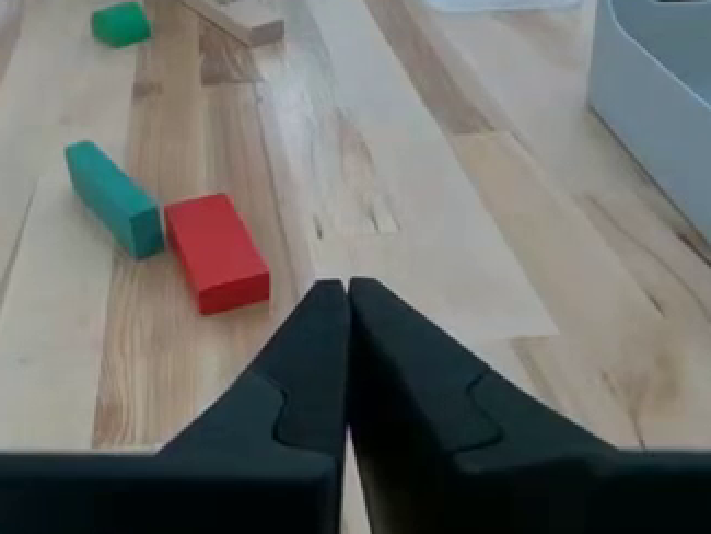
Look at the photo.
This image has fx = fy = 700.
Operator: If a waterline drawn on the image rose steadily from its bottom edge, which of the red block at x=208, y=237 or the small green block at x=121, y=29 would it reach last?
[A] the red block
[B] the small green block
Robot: [B] the small green block
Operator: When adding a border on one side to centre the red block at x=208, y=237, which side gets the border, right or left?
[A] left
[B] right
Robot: [A] left
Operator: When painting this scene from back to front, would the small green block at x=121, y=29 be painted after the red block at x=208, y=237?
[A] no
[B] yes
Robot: [A] no
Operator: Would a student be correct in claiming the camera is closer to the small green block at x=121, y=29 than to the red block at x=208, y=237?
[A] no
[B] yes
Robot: [A] no
